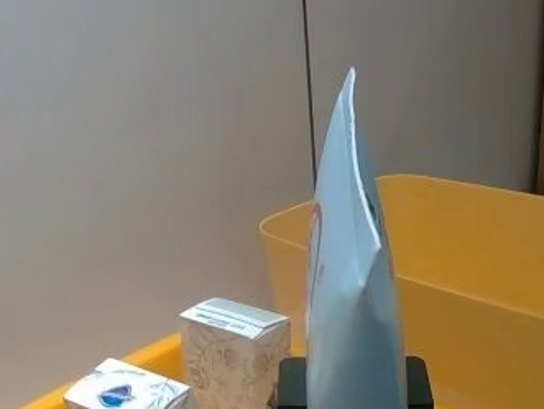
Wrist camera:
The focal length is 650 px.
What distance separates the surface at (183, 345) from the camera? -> 41.2 cm
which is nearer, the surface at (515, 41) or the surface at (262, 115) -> the surface at (262, 115)
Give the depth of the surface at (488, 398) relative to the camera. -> 38.8 cm
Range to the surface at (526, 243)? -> 55.1 cm
